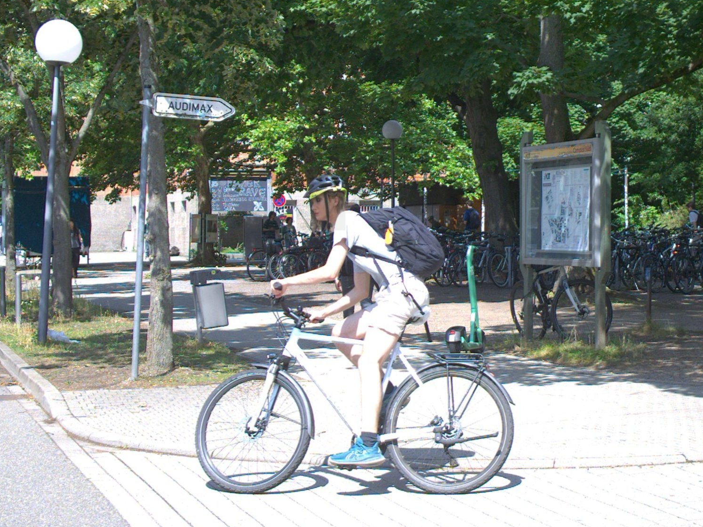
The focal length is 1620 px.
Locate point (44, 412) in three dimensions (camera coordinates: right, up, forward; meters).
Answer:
(-2.57, -1.25, 13.66)

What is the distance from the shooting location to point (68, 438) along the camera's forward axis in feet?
39.2

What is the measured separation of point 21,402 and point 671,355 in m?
6.08

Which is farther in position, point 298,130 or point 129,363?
point 298,130

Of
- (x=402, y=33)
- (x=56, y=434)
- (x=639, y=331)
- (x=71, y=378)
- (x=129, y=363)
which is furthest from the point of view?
(x=402, y=33)

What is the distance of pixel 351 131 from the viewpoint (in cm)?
5163

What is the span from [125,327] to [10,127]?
13.4 metres

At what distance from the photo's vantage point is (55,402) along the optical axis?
14.6m

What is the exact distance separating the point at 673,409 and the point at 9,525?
558 cm

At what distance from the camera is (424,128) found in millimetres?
52150

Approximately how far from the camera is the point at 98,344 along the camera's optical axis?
1906 cm

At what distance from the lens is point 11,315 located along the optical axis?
83.4ft

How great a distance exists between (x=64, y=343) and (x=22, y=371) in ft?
5.61

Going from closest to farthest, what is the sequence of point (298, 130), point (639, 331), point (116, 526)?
point (116, 526), point (639, 331), point (298, 130)

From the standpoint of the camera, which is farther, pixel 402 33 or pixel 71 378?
pixel 402 33

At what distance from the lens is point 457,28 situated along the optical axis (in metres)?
23.2

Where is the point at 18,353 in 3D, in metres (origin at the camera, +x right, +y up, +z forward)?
(-3.81, -1.03, 18.64)

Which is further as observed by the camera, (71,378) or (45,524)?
(71,378)

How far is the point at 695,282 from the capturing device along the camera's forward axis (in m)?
27.6

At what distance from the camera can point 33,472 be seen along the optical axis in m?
10.2

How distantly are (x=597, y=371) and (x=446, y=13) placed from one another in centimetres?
957

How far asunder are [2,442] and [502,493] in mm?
4431

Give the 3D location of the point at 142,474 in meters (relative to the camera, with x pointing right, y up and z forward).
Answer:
(-1.29, -1.29, 10.04)
